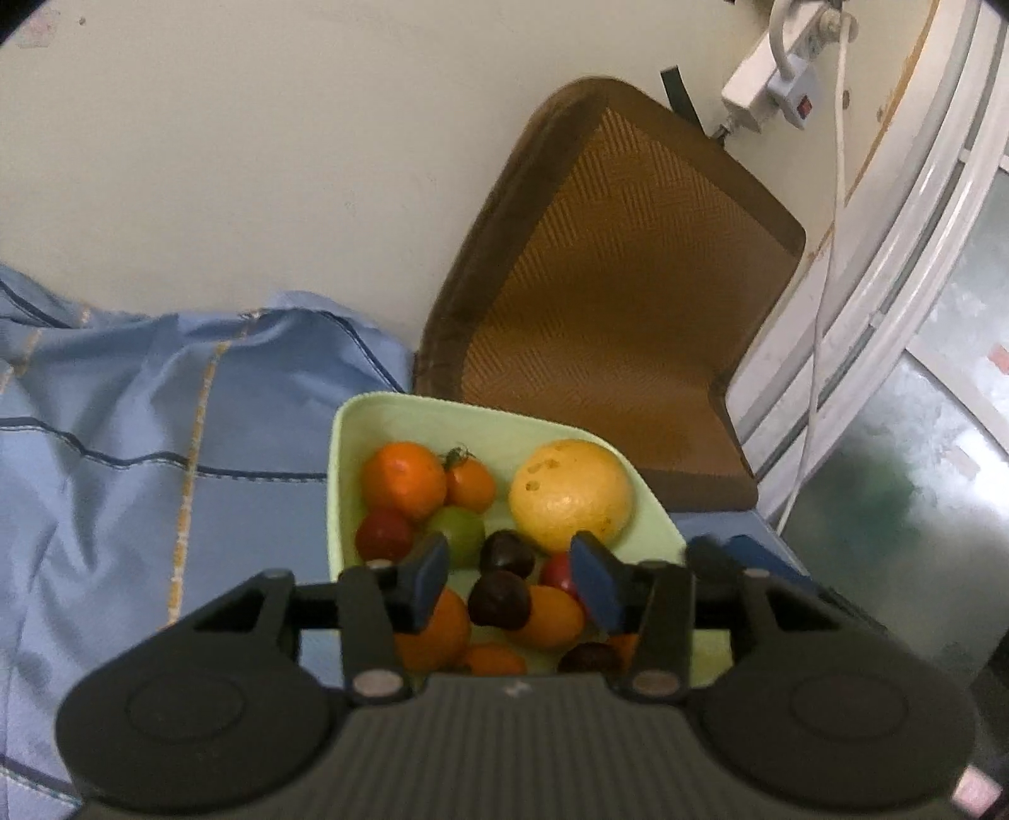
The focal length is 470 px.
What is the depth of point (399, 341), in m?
0.33
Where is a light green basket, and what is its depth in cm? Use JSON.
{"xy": [502, 439], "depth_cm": 26.0}
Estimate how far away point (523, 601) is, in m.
0.18
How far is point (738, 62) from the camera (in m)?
0.26
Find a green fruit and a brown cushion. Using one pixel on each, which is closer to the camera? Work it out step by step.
Green fruit: pixel (460, 525), depth: about 20.9 cm
Brown cushion: pixel (615, 280), depth: about 34.3 cm
Comparison: 20.9 < 34.3
Answer: green fruit
